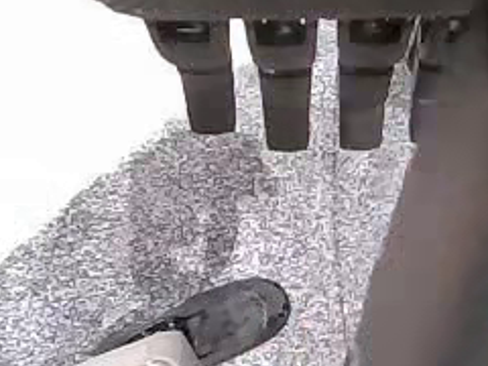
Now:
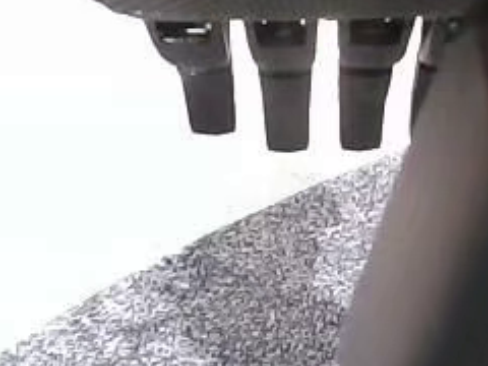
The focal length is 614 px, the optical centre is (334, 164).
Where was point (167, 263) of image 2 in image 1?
[50, 227]
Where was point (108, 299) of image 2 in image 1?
[10, 270]
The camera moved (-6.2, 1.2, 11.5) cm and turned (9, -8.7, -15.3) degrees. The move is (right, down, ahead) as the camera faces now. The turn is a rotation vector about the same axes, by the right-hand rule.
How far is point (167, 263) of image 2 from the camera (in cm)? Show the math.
Same point in image 1: (50, 227)
Lens distortion: small
With the camera's turn undone = (50, 227) rotated by (-9, 8.7, 15.3) degrees = (133, 256)
Shift in x = 133 - 167 = -34 px
Pixels from centre = 133 - 334 = -201 px
Depth = (focal length * move right - pixels from centre * move ahead) / shift = (614 * (-6.2) - (-201) * 11.5) / (-34) = (-3806.8 - (-2311.5)) / (-34) = -1495.3 / (-34) = 44.0 cm
